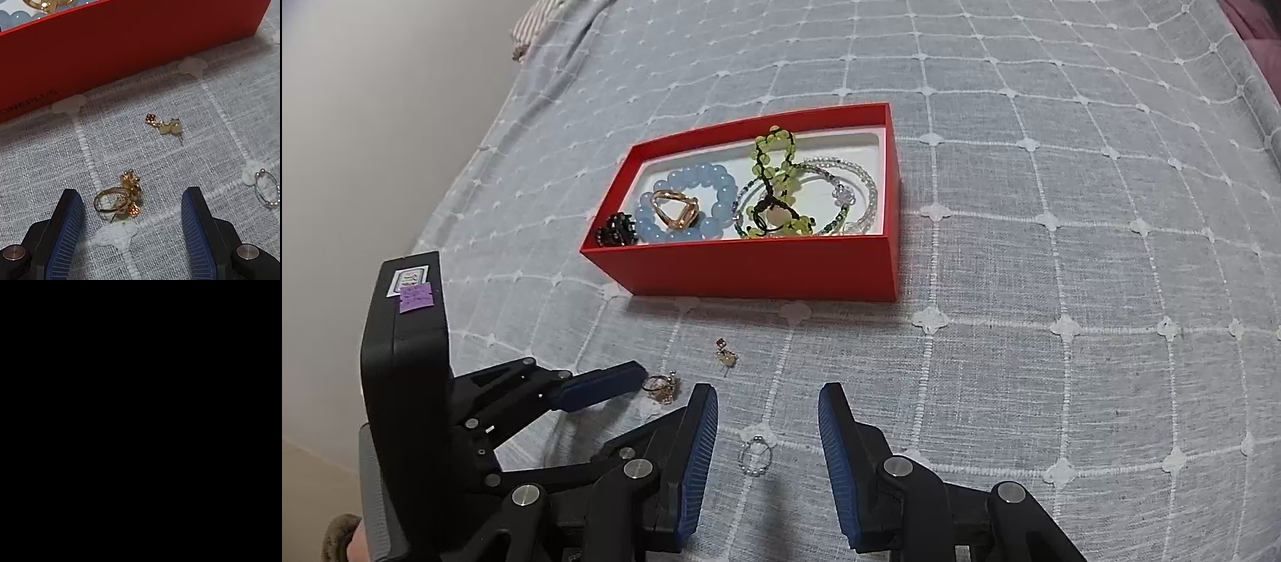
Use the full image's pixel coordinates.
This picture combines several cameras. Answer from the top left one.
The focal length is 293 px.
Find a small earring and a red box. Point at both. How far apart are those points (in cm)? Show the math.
Small earring: pixel (166, 125), depth: about 14.5 cm
Red box: pixel (118, 46), depth: about 13.5 cm
Offset across the image: about 4.4 cm
Depth offset = 14.5 - 13.5 = 1.0 cm
Distance = sqrt(offset across the image^2 + depth offset^2) = sqrt(4.4^2 + 1.0^2) = 4.5 cm
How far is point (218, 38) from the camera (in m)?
0.17
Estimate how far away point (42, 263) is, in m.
0.07
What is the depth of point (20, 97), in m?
0.13
